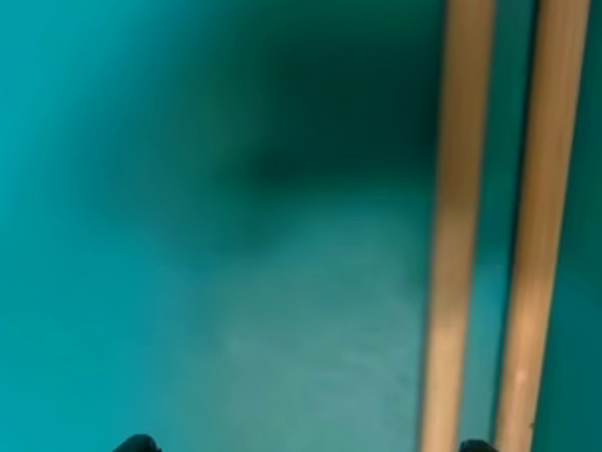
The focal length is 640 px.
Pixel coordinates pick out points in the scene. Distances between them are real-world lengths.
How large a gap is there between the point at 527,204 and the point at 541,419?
0.149ft

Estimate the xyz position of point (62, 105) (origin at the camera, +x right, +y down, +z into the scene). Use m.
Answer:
(-0.045, -0.023, 0.121)

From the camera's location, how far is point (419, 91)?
0.367 feet

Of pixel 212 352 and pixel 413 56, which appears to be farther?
pixel 212 352

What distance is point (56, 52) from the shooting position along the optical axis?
11.8cm

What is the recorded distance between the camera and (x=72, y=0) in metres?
0.11

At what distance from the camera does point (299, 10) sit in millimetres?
110

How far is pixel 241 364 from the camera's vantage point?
133mm

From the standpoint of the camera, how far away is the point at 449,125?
0.364 feet

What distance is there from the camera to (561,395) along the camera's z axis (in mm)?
121

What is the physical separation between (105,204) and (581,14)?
0.299 feet

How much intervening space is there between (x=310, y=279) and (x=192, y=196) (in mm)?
28

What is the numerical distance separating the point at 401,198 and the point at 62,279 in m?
0.07

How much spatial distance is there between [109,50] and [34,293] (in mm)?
54

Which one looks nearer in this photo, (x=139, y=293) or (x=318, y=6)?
(x=318, y=6)

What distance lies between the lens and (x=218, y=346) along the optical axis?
0.13m

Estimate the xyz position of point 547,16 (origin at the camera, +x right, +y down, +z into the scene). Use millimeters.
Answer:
(40, -34, 103)

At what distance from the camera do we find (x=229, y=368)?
0.438 feet

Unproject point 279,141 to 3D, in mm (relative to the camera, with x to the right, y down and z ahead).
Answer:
(-4, -15, 118)
